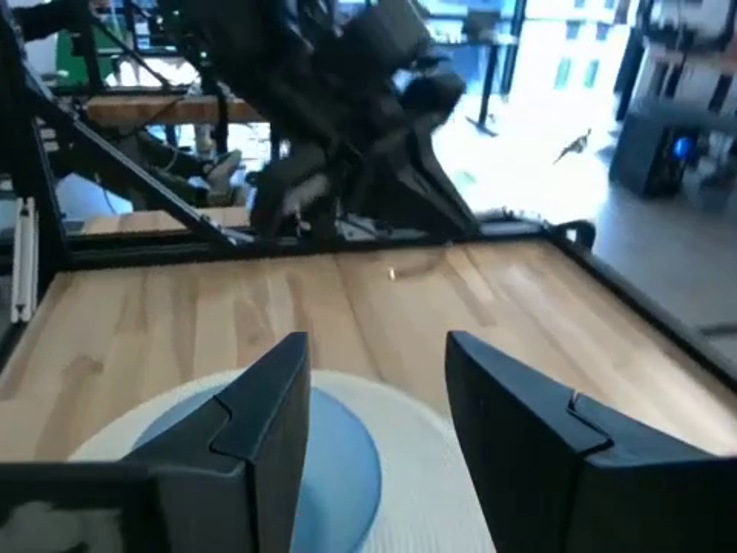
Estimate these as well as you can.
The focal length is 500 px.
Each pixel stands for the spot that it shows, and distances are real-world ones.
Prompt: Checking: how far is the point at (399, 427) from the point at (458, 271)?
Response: 30.8 cm

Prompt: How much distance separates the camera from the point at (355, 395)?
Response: 48.4 cm

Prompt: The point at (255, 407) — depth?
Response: 7.0 cm

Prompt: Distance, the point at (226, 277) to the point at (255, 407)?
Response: 60.7 cm

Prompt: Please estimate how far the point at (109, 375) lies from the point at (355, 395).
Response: 24.5 cm

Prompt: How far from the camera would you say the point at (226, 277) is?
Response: 65.2 cm

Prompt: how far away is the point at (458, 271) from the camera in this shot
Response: 70.8 cm

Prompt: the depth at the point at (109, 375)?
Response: 48.3 cm

